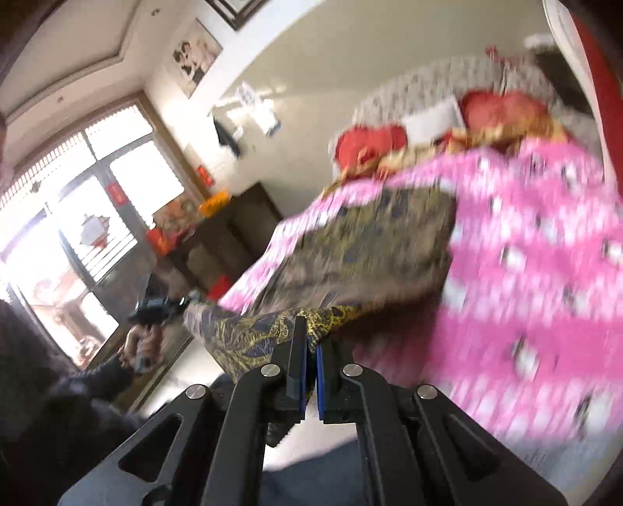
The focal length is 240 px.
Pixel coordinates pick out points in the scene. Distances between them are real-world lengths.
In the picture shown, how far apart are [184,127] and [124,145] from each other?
730mm

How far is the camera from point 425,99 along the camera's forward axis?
81.9 centimetres

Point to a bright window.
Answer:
(78, 218)

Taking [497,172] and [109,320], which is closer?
[497,172]

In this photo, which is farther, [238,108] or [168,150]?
[168,150]

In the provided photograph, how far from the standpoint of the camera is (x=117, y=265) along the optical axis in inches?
66.70

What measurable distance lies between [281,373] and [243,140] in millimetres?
2153

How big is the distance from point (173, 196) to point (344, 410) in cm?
265.9

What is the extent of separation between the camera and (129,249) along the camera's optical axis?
1782mm

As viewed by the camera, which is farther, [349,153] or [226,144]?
[226,144]

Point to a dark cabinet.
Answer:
(234,230)

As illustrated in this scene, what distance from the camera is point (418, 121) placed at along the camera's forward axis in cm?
83.0

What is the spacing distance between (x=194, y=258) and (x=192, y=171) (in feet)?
3.423

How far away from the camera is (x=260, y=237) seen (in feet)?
8.021

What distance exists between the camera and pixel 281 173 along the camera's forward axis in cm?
191.9

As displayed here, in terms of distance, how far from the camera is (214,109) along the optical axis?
171.8 centimetres

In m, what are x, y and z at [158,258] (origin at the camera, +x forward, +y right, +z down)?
(2.059, -1.542, -0.017)

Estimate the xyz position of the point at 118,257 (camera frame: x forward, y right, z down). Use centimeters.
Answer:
(168.7, -178.4, -2.6)

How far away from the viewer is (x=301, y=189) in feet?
6.340
